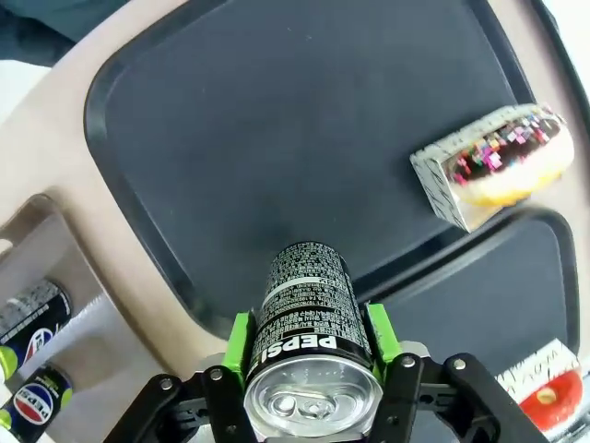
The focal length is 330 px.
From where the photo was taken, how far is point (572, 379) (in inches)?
9.74

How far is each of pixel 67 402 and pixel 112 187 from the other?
29.4 cm

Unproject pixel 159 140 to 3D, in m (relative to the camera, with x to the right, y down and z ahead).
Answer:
(-0.109, -0.075, 0.232)

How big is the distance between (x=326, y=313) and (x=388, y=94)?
0.180 metres

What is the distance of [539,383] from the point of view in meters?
0.265

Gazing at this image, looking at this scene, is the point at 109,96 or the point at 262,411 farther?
the point at 109,96

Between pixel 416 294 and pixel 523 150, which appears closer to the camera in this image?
pixel 523 150

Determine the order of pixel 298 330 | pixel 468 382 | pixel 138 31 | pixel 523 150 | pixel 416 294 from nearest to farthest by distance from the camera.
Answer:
pixel 468 382, pixel 298 330, pixel 523 150, pixel 138 31, pixel 416 294

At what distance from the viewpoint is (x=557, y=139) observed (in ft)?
0.458

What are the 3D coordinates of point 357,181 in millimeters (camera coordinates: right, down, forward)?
(42, -43, 245)

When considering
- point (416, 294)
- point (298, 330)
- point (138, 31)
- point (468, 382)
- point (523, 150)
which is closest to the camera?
point (468, 382)

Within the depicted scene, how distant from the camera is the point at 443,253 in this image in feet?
0.867

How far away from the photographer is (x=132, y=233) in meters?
0.253

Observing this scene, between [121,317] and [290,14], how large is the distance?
29.4 cm

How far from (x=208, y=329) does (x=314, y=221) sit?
130 millimetres

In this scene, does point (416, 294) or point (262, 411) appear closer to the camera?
point (262, 411)

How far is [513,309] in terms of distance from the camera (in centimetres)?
28.4

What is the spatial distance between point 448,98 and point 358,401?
228 millimetres

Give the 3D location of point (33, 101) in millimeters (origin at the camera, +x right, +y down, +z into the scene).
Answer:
(-246, -125, 215)

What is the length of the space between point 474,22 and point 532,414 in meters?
0.372

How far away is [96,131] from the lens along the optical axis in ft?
0.742

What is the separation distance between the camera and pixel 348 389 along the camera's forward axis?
0.331 ft

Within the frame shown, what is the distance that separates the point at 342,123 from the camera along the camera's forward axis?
0.764 ft
